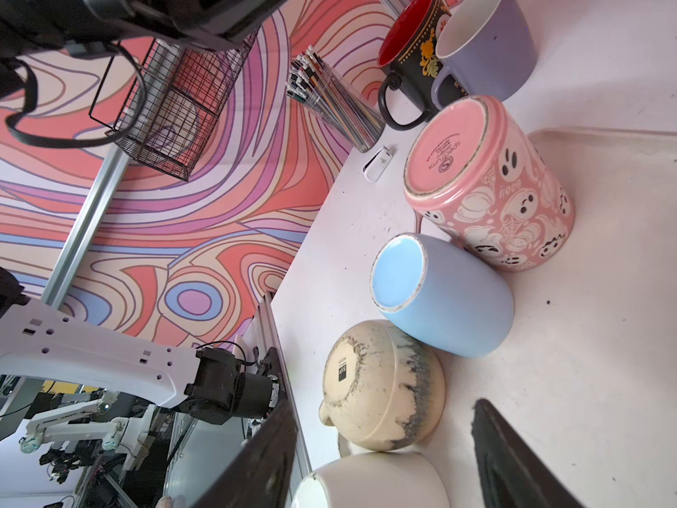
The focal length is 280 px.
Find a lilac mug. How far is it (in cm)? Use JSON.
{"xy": [486, 48], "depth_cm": 29.4}
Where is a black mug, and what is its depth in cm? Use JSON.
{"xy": [410, 57], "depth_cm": 36.0}
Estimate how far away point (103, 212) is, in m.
0.544
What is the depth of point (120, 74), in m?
0.499
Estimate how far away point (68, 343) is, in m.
0.316
